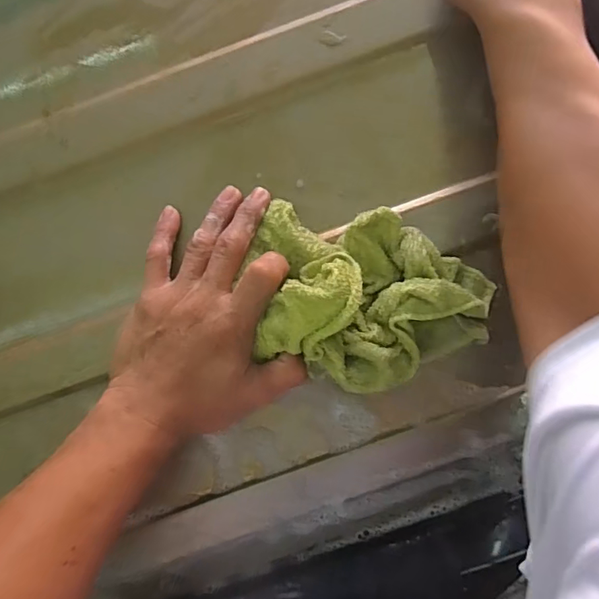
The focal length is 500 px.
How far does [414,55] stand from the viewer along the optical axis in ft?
1.172

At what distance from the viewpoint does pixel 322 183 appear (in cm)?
36.9

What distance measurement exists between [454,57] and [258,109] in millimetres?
146

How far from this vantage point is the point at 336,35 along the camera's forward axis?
14.40 inches

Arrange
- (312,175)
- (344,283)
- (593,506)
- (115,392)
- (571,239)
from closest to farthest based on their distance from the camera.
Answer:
(593,506)
(571,239)
(344,283)
(115,392)
(312,175)

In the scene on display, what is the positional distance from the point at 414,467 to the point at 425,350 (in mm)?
85

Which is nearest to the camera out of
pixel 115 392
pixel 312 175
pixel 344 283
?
pixel 344 283

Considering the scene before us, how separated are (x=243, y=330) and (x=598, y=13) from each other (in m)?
0.337

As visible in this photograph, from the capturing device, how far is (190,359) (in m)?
0.330

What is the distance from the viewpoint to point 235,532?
1.244 ft

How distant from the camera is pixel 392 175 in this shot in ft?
1.193

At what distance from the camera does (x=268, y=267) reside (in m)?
0.322

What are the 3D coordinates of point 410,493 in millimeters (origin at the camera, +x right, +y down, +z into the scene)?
(84, 146, 371)

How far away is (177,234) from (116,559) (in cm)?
24.9

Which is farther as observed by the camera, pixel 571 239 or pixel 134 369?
pixel 134 369

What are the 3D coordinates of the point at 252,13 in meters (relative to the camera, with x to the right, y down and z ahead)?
(-0.036, -0.219, 0.385)

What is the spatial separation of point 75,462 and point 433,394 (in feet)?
0.781

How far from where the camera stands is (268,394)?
34.1cm

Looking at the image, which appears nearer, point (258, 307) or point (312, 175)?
point (258, 307)

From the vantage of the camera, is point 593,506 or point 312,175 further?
point 312,175

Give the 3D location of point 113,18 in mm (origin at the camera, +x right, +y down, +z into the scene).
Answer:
(-141, -214, 387)

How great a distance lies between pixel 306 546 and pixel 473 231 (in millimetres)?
264

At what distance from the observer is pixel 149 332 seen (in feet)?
1.128
